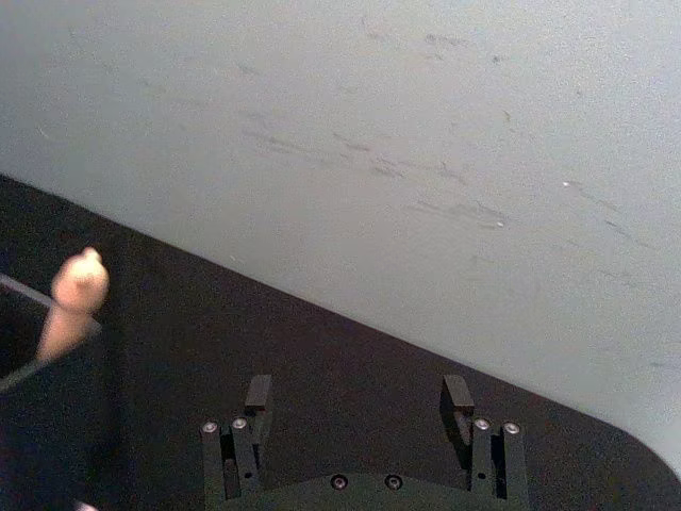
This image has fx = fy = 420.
Which one is less deep in the scene, the surface at (69,110) or the surface at (270,136)?
The surface at (270,136)

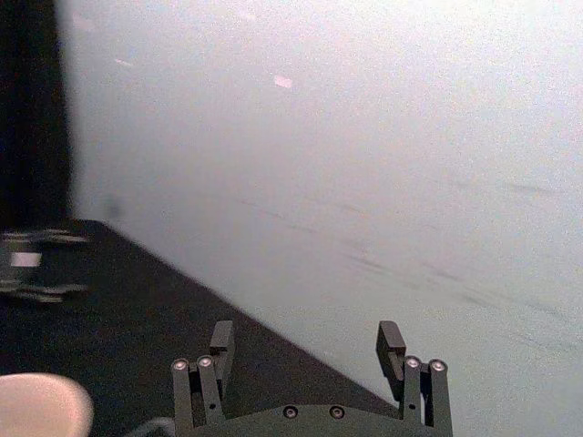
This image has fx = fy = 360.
Which one is less deep in the scene, the surface at (363,77) or the surface at (124,203)?
The surface at (363,77)

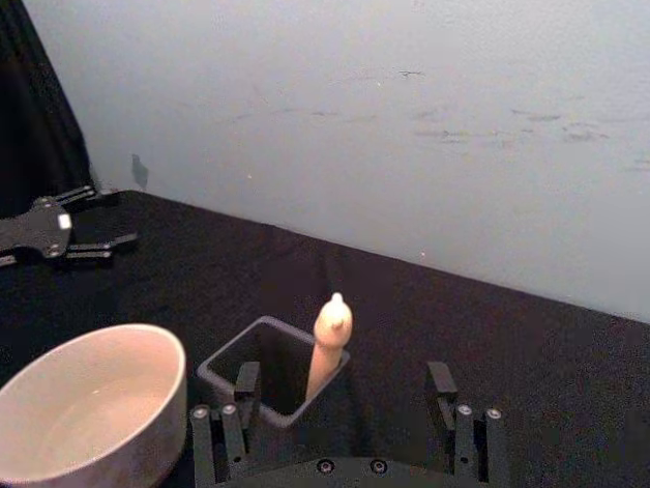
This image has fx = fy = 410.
Which one is less deep in the scene, the surface at (34,378) or the surface at (93,230)?
The surface at (34,378)

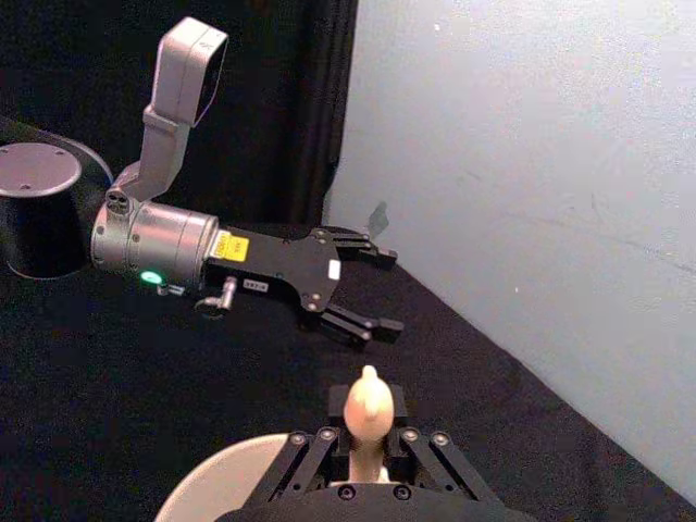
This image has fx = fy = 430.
Which one is less deep in the scene, the surface at (367,362) or the surface at (215,145)?
The surface at (367,362)

